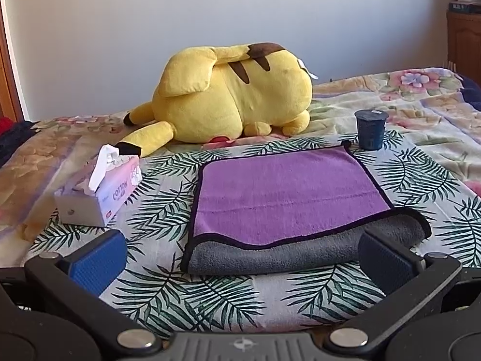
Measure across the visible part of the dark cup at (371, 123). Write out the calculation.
True size ≈ 7.8 cm
Edges: (371, 109), (371, 150)
Apparent size = 150 - 109 = 41 px
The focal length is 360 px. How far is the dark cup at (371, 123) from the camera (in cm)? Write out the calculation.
Depth = focal length * true size / apparent size = 360 * 7.8 / 41 = 68.5 cm
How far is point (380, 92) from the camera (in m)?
1.045
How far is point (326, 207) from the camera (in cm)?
48.9
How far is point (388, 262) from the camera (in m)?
0.109
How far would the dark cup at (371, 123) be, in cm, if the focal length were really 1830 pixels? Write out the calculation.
Depth = focal length * true size / apparent size = 1830 * 7.8 / 41 = 348.1 cm
